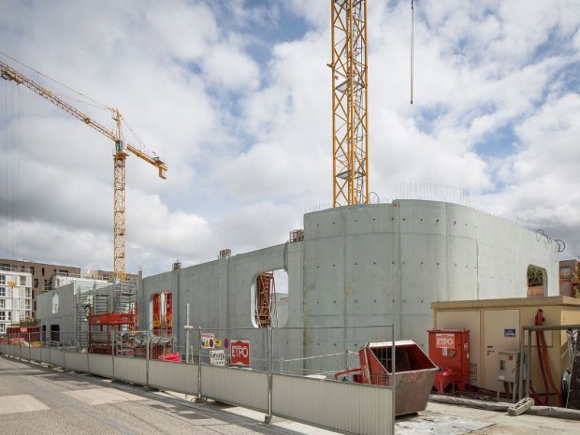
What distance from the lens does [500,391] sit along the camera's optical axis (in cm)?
1577

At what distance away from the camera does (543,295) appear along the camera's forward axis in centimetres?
3709

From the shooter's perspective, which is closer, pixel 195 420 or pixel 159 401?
pixel 195 420

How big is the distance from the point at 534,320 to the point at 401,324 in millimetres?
8517

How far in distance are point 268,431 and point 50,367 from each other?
2268 cm

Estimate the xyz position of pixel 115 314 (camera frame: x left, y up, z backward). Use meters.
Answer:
(10.62, -5.92, -31.27)

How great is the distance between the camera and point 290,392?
1238 cm

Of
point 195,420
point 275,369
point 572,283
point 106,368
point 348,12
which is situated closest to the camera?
point 195,420

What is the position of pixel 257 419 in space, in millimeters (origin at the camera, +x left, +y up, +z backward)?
(827, -5177, -13156)

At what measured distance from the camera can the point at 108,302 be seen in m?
49.8

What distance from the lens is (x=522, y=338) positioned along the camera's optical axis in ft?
48.9

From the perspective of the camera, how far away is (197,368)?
1598 centimetres

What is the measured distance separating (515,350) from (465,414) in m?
3.64

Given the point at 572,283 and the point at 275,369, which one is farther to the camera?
the point at 572,283

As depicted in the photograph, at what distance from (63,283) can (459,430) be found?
6666 cm

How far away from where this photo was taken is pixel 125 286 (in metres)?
48.2

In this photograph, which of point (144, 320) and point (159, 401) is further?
point (144, 320)

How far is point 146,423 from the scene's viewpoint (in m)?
12.7

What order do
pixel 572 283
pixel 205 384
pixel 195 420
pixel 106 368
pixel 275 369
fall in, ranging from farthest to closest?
pixel 572 283 → pixel 275 369 → pixel 106 368 → pixel 205 384 → pixel 195 420

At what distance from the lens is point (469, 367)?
1692 centimetres

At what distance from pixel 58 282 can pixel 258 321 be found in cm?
4261

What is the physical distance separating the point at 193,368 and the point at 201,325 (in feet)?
62.0

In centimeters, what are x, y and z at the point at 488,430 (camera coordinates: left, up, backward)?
(-448, -481, -1157)
